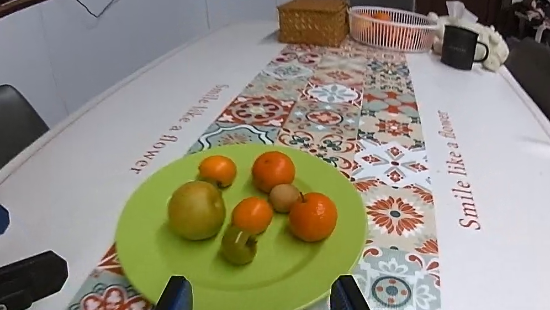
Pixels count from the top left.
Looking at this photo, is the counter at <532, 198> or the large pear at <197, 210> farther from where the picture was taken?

counter

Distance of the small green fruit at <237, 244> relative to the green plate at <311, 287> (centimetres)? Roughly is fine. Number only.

6

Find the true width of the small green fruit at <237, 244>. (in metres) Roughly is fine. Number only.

0.03

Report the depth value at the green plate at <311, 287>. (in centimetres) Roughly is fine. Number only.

23

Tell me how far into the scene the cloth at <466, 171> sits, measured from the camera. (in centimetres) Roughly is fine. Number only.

36

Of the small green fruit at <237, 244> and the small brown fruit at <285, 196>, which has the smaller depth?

small green fruit

